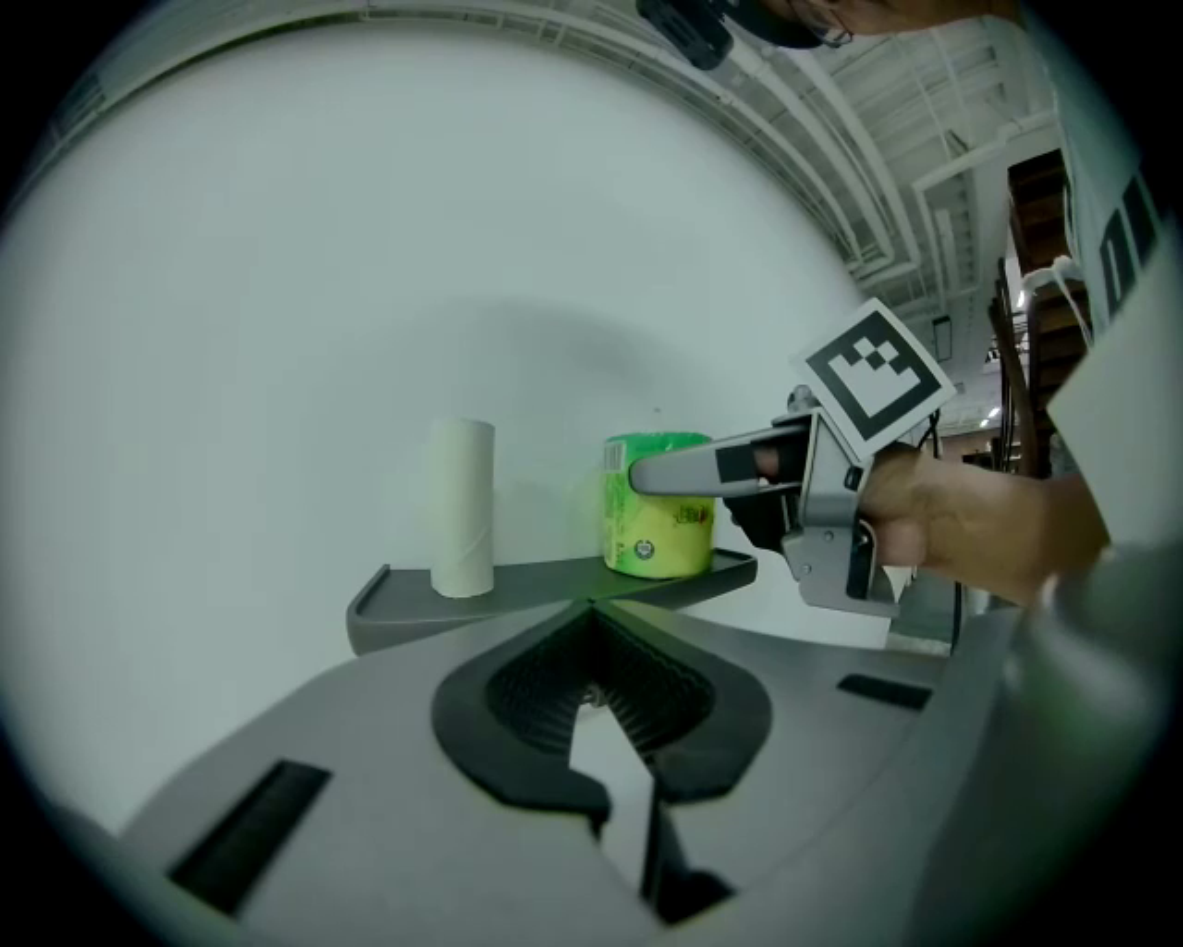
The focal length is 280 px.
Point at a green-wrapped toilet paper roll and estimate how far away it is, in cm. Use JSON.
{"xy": [655, 537], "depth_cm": 18.6}
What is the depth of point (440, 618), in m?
0.11
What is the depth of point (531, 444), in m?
0.23
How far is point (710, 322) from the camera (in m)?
0.34
